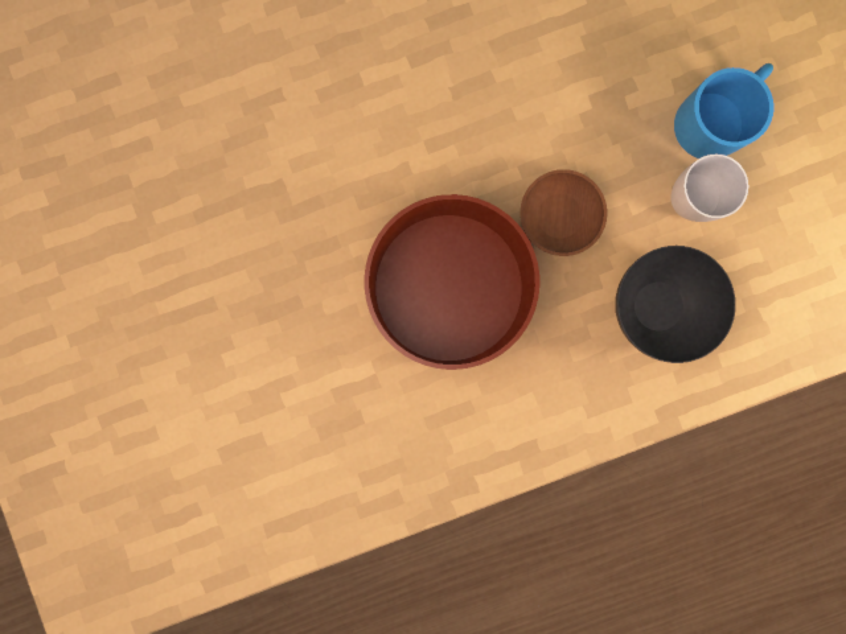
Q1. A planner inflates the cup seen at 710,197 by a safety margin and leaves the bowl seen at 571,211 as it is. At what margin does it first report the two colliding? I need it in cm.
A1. 6.7 centimetres.

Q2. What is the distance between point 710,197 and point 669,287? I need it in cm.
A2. 10.0 centimetres.

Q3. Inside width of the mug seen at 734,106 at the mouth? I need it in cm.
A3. 6.6 centimetres.

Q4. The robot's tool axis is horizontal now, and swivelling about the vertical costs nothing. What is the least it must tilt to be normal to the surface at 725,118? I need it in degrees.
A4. 90 degrees.

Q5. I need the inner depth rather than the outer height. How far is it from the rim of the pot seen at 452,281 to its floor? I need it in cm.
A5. 8.4 centimetres.

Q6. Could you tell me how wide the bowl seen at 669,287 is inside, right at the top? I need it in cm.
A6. 10.9 centimetres.

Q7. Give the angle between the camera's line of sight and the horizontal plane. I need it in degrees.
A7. 88 degrees.

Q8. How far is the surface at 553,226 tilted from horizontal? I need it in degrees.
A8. 0 degrees.

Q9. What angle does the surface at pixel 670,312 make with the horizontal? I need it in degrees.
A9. 0 degrees.

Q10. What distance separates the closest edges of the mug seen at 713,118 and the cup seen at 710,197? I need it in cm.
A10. 0.8 centimetres.

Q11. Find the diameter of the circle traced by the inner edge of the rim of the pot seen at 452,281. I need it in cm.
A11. 14.9 centimetres.

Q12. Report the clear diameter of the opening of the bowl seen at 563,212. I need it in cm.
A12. 7.9 centimetres.

